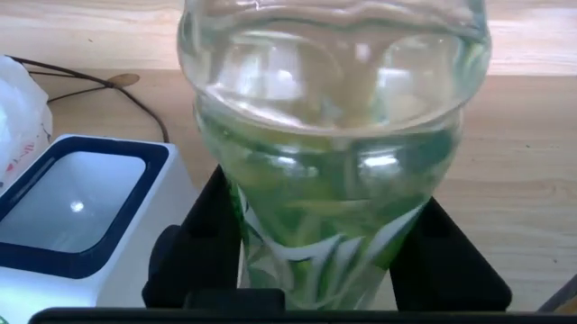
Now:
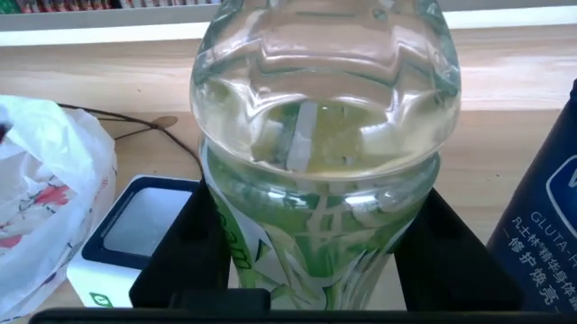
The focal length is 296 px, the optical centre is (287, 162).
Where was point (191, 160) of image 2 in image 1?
[153, 124]
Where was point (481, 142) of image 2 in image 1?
[502, 110]
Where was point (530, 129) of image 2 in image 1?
[554, 96]
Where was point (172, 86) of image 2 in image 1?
[135, 36]
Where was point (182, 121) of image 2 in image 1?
[146, 80]
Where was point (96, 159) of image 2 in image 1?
[14, 116]
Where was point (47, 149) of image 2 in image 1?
out of view
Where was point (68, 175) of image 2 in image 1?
out of view
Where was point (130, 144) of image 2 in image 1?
[75, 105]
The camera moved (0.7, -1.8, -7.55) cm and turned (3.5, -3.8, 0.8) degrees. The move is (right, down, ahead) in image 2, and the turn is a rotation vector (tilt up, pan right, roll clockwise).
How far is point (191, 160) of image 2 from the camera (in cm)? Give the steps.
Same point in image 1: (153, 124)
Lens distortion: small
With the camera's turn undone = (153, 124) rotated by (-3.5, 3.8, -0.8) degrees = (176, 145)
Shift in x = 176 - 191 = -15 px
Pixels from centre = 176 - 287 = -111 px
Depth = (focal length × move right - pixels from centre × move ahead) / shift = (296 × 0.7 - (-111) × (-7.55)) / (-15) = (207.2 - 838.05) / (-15) = -630.85 / (-15) = 42.1 cm
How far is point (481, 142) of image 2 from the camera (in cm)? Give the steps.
Same point in image 1: (502, 110)
Lens distortion: small
With the camera's turn undone = (502, 110) rotated by (-3.5, 3.8, -0.8) degrees = (531, 123)
Shift in x = 531 - 481 = 50 px
Pixels from centre = 531 - 287 = 244 px
Depth = (focal length × move right - pixels from centre × move ahead) / shift = (296 × 0.7 - 244 × (-7.55)) / 50 = (207.2 - (-1842.2)) / 50 = 2049.4 / 50 = 41.0 cm
